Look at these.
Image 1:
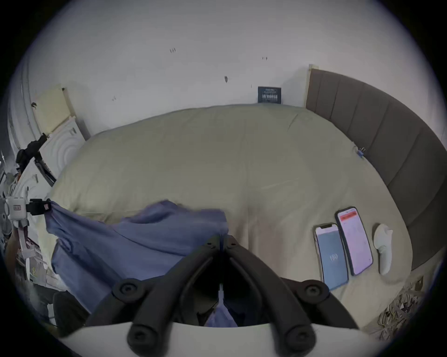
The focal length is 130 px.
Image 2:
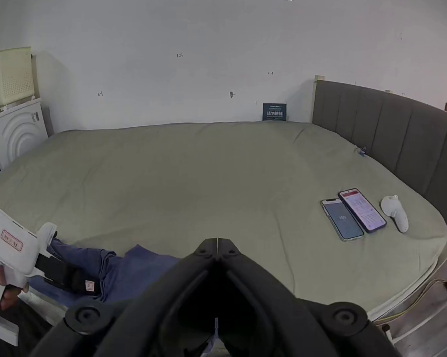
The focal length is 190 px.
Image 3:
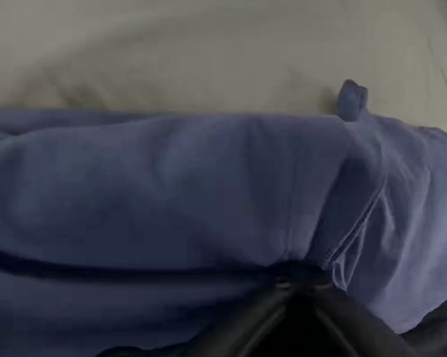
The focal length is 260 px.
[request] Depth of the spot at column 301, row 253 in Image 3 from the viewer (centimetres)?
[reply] 10.4 cm
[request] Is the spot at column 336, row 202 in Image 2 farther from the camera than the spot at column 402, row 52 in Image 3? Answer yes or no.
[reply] yes
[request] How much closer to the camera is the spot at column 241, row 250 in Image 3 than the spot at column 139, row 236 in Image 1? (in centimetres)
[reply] 9.1 cm
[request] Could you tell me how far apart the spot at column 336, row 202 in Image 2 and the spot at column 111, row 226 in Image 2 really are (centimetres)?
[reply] 58.5 cm
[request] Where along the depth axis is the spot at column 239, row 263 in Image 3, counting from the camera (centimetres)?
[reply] 10.2 cm
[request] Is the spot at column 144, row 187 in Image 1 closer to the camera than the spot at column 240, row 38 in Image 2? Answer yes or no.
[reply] yes
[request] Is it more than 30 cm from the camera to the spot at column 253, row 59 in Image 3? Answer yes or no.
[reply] no
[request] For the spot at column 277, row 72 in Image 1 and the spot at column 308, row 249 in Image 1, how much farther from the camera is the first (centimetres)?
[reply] 47.4 cm
